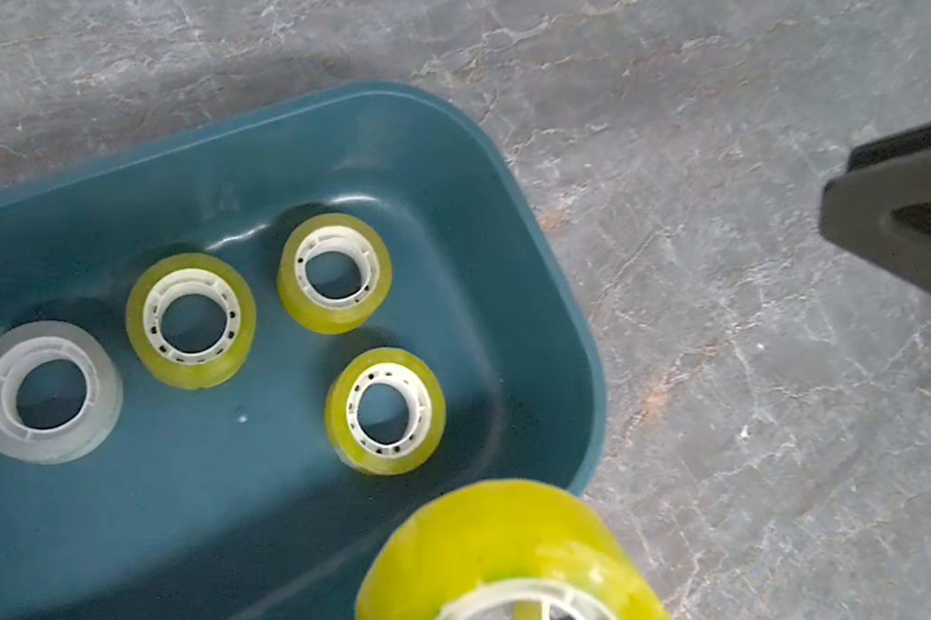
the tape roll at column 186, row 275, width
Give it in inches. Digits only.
1.9
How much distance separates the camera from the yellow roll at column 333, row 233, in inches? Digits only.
10.4
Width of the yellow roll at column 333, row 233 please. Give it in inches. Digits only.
1.8
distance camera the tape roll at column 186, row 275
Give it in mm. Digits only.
244
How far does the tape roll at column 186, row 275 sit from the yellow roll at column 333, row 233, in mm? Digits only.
63
